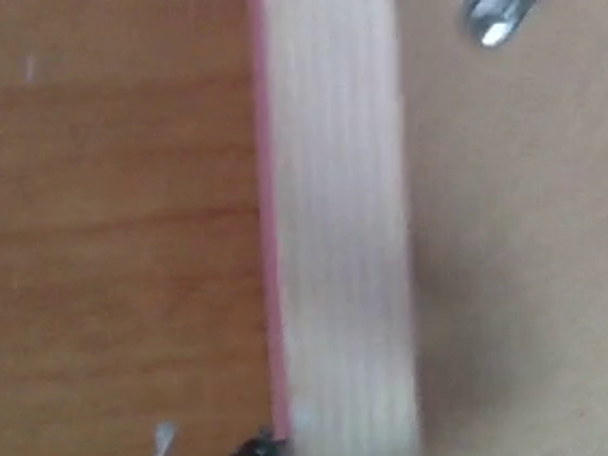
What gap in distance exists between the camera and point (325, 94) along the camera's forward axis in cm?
9.9

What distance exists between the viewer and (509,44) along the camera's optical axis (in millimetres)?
117

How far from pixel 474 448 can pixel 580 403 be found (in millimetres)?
17

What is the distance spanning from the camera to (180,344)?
11.5cm

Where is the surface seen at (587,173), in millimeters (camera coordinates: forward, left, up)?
(118, -41, 8)

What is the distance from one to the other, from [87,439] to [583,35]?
8.7cm

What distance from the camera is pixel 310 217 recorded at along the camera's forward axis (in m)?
0.10

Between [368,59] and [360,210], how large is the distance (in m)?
0.02

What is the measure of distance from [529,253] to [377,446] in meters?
0.04

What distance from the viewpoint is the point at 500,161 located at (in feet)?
0.39

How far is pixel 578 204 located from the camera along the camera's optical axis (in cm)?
11.9

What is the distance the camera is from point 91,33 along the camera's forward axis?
4.38 inches

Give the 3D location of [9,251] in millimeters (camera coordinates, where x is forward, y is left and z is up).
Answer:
(112, 36, -3)

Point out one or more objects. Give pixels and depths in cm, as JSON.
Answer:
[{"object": "pale rail", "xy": [329, 199], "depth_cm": 10.0}]

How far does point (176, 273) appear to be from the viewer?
0.12m
